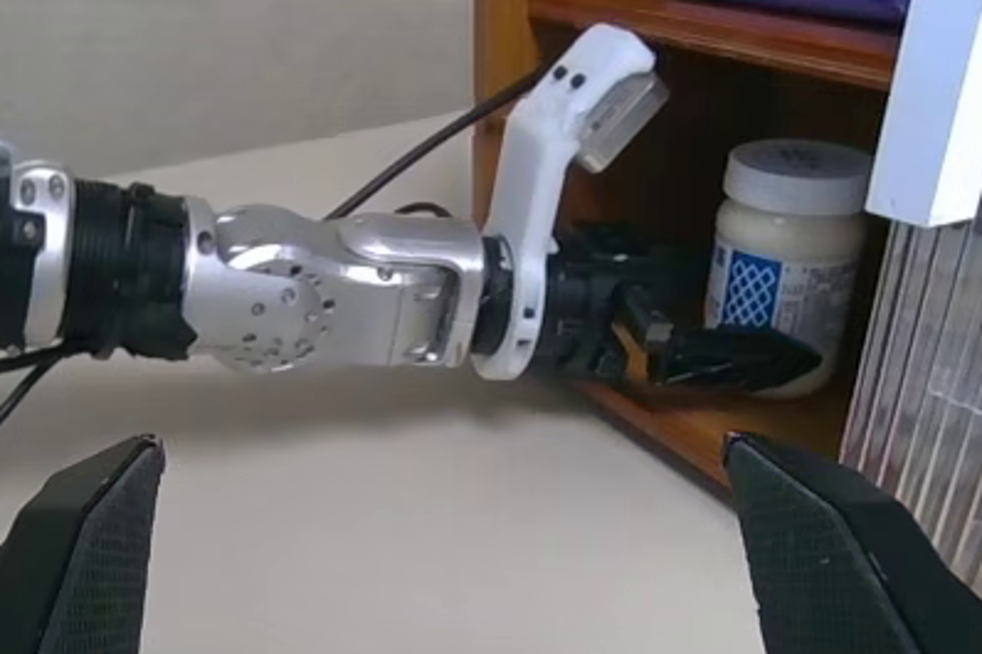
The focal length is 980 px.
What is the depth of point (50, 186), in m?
0.29
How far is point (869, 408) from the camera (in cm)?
27.0
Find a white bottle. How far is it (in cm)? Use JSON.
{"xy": [790, 225], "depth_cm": 32.2}
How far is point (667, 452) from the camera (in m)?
0.36
